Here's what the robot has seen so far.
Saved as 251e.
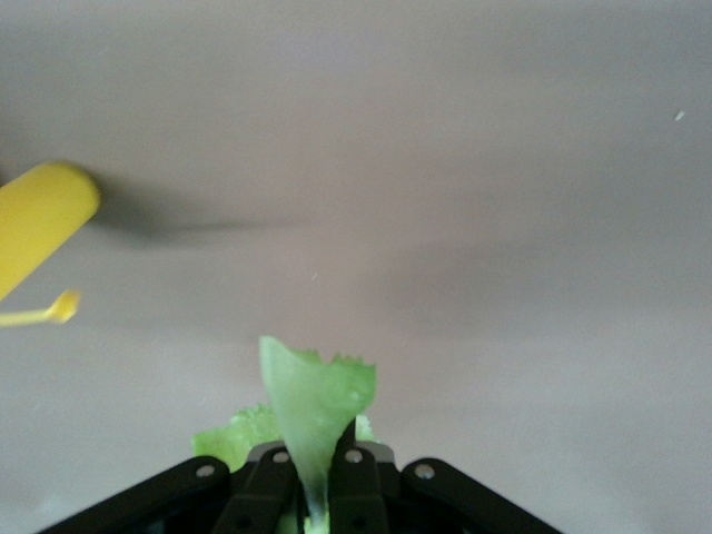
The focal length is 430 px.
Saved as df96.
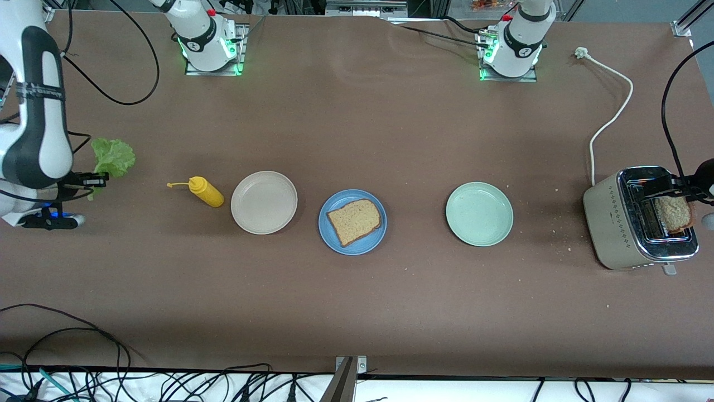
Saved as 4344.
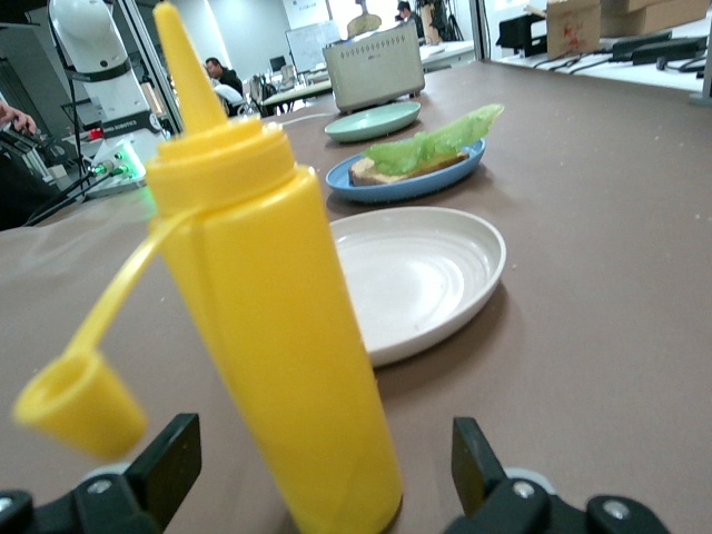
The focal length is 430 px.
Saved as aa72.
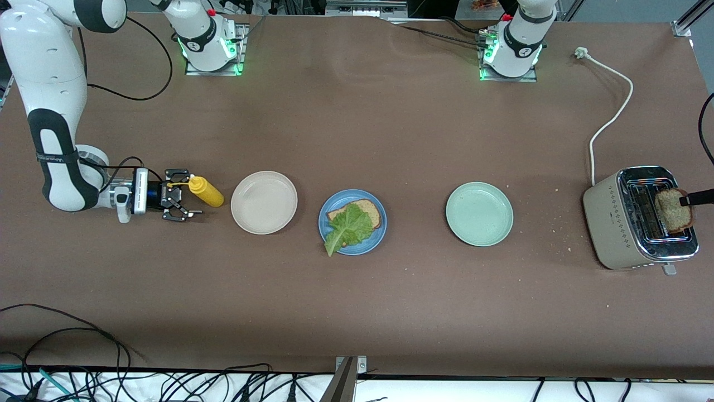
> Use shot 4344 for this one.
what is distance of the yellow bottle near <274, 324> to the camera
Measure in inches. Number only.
4.3
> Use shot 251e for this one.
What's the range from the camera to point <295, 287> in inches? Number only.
14.3
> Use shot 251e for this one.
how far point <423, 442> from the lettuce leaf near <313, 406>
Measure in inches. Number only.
16.2
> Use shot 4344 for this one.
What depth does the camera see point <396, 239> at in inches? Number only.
14.4
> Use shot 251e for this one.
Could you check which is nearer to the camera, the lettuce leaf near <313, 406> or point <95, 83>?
lettuce leaf near <313, 406>
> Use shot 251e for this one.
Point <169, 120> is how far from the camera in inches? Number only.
11.1
